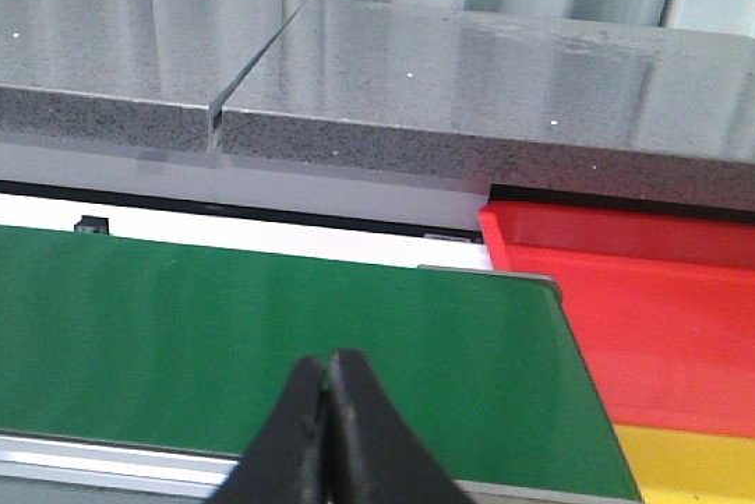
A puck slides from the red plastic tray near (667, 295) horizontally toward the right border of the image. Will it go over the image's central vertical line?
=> No
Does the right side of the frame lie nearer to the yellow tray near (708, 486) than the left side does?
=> Yes
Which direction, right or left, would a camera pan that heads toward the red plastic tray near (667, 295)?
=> Right
